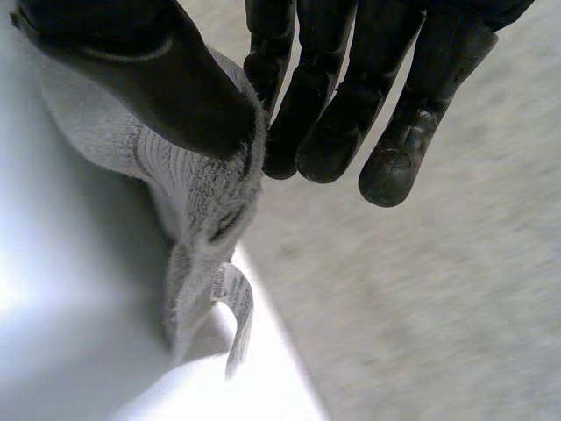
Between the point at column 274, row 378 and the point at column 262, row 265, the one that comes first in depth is the point at column 274, row 378.
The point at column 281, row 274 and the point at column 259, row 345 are 12.5 centimeters apart.
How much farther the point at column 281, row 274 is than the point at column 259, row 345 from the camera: 8.8 centimeters.
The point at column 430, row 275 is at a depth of 47.6 centimeters.
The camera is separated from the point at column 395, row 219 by 50.1 centimeters.
